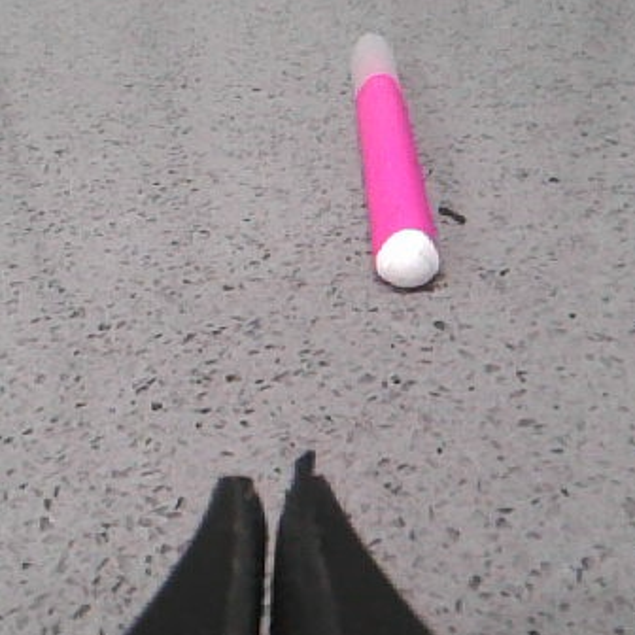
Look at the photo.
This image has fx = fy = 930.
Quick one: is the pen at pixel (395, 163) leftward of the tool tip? No
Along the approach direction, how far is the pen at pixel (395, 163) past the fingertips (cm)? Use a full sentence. In the gripper's forward direction, the gap from the tips to the pen at pixel (395, 163) measures 15.4 cm.
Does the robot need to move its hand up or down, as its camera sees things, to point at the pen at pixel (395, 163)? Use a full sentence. To point right at the pen at pixel (395, 163), the image-frame shift for the gripper is up.
